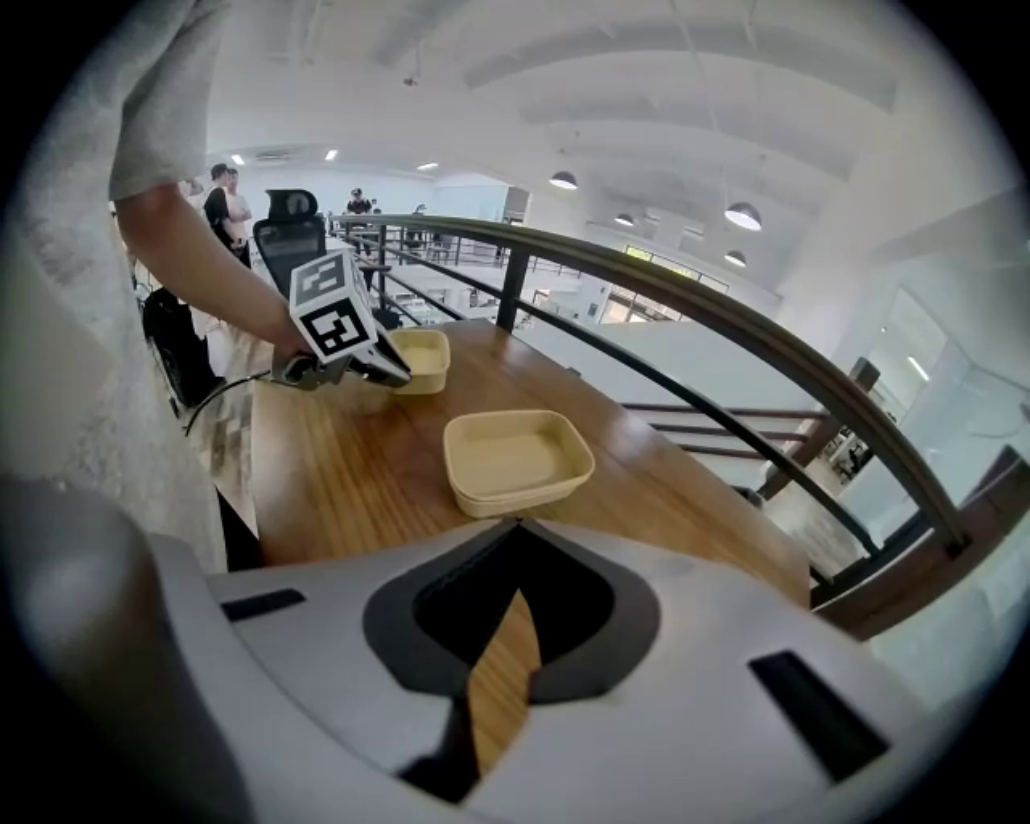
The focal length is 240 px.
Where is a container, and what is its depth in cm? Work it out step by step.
Location: (520, 459)
Opposite edges: (448, 473), (582, 440)
Size in pixels = sqrt((582 - 448)^2 + (473 - 440)^2) = 138 px
True size ≈ 18.0 cm
Distance = focal length * true size / size in pixels = 240 * 18.0 / 138 = 31.3 cm
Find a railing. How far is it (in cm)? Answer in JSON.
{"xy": [702, 304], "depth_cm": 42.3}
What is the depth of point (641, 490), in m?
0.329
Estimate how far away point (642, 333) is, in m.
1.970
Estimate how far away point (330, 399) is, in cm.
32.3
